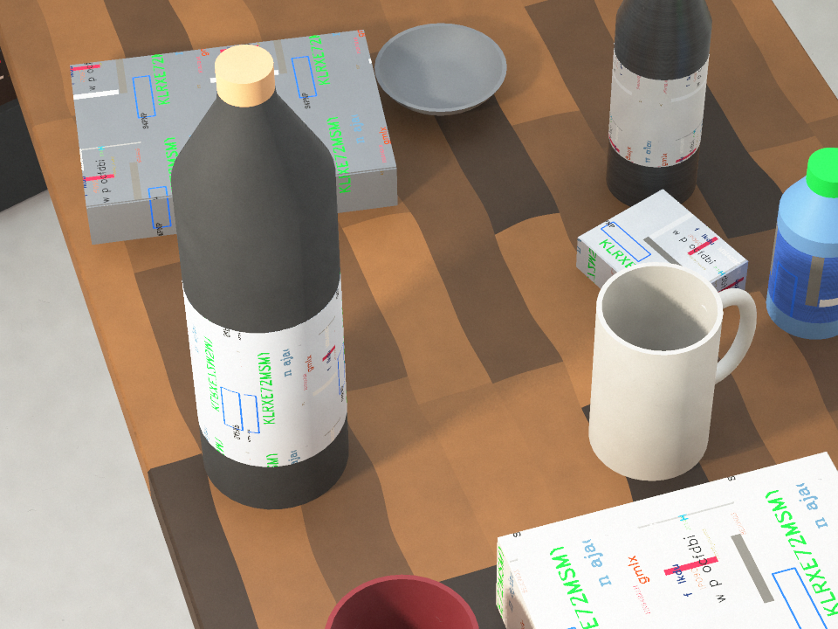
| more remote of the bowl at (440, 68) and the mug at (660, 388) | the bowl |
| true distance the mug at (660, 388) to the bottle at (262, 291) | 0.8 feet |
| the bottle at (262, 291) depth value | 4.4 feet |
